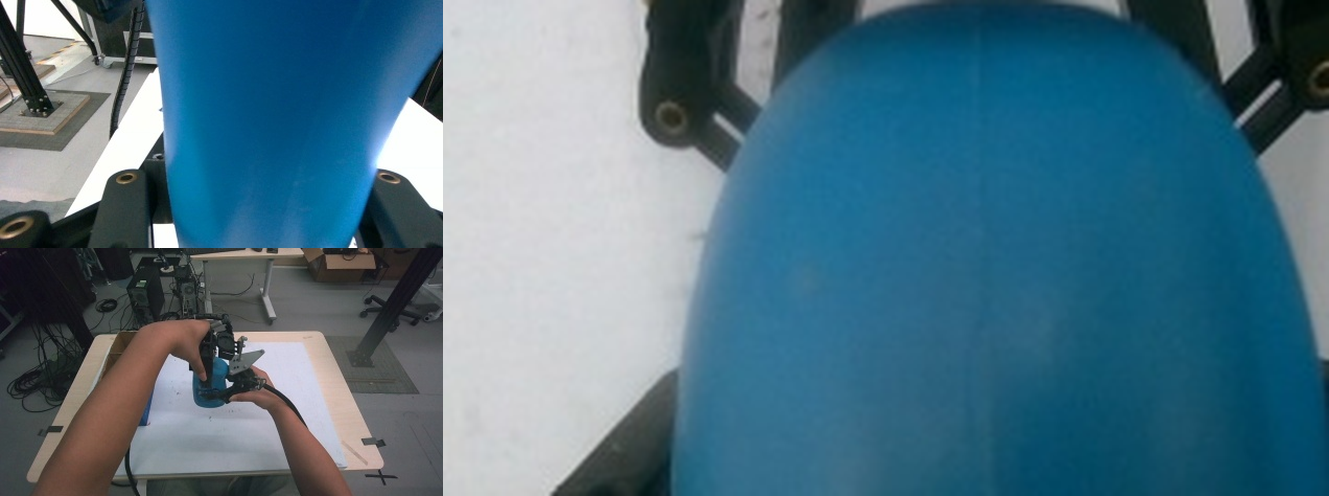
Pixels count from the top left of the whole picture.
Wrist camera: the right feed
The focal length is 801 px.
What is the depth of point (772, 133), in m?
0.069
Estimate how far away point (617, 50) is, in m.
0.298
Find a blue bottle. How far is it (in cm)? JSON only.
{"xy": [1004, 369], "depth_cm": 5.8}
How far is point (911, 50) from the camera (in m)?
0.066
